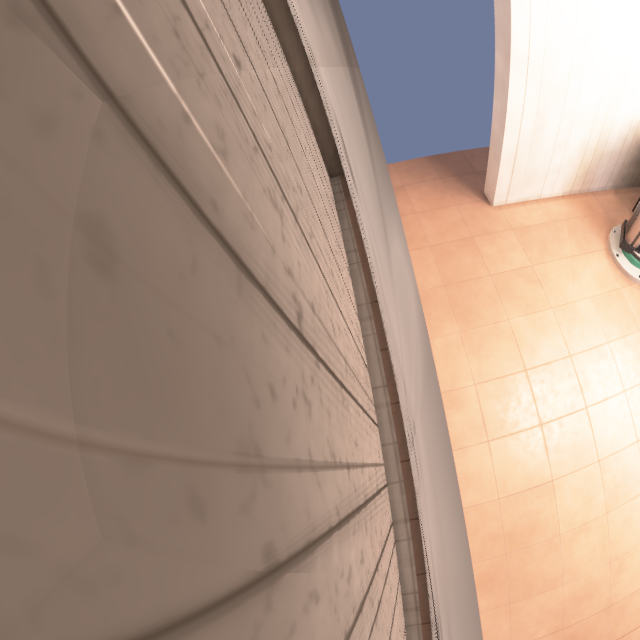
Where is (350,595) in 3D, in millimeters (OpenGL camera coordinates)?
(51, -459, -398)

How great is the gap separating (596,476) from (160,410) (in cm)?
190.0

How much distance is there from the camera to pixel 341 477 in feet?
1.78

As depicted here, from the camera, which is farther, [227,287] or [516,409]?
[516,409]

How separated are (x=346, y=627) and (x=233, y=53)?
998 millimetres

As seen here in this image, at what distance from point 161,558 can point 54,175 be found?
7.81 inches

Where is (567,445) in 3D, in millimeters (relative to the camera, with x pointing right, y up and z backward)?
(1244, -631, -1200)

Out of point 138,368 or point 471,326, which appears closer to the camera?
point 138,368

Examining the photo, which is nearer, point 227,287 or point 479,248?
point 227,287

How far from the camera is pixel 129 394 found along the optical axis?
14.1 cm

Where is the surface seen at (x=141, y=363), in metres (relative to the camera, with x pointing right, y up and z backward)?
(-0.097, -0.024, -0.156)

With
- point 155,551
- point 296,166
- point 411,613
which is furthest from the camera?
point 411,613

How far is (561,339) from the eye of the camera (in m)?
1.43

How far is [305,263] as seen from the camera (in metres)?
0.67

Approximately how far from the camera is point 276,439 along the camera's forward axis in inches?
12.25

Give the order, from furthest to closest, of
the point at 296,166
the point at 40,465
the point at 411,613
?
the point at 411,613
the point at 296,166
the point at 40,465

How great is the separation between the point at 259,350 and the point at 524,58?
177.0 centimetres

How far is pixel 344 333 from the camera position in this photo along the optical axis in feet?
3.40

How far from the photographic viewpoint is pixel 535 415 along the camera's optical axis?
1322mm

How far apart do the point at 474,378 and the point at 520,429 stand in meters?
0.36

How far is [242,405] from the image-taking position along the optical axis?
26.1cm

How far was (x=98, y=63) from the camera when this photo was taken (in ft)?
0.42

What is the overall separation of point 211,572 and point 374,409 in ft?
4.80
